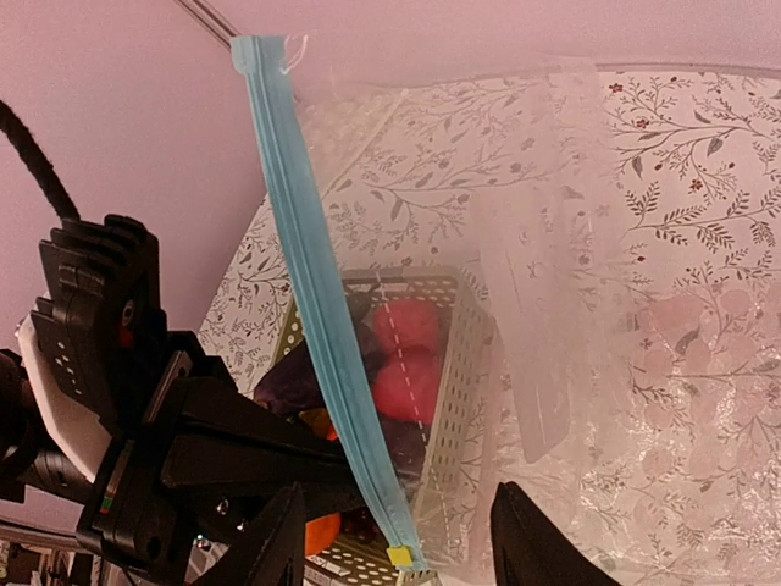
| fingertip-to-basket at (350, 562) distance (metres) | 0.308 |
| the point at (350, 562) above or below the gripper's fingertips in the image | below |
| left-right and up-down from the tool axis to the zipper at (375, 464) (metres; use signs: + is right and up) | -0.007, -0.021 |
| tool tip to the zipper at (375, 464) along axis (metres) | 0.032 |
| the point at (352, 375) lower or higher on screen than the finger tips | higher |
